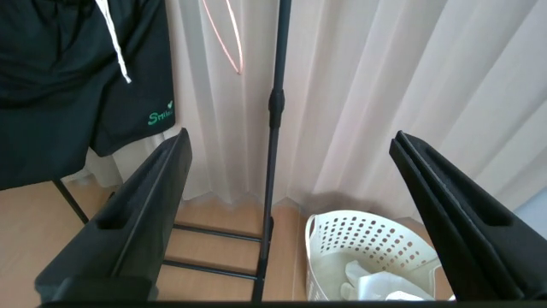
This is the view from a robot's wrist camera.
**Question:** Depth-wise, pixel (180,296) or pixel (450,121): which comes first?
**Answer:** pixel (450,121)

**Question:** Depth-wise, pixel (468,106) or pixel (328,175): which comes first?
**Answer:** pixel (468,106)

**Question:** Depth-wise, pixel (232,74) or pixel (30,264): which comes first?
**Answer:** pixel (232,74)

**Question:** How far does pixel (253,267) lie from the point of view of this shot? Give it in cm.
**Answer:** 115.1

